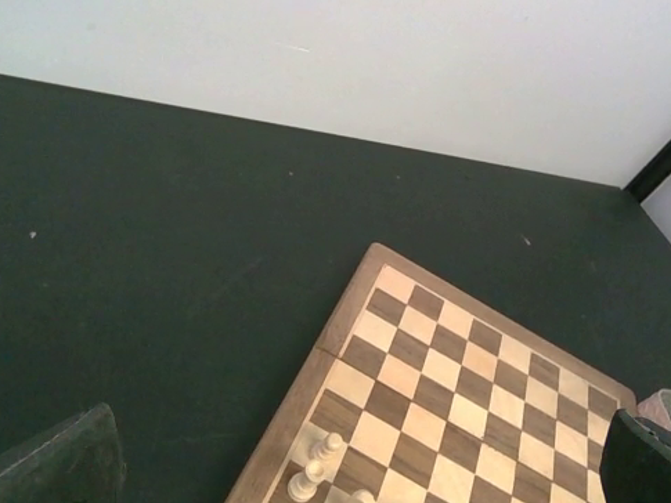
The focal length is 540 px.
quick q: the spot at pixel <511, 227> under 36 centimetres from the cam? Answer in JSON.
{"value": false}
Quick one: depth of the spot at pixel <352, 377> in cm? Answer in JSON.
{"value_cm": 38.7}
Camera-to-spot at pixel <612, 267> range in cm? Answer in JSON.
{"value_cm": 67.4}
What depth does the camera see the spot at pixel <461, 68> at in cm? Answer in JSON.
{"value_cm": 65.7}
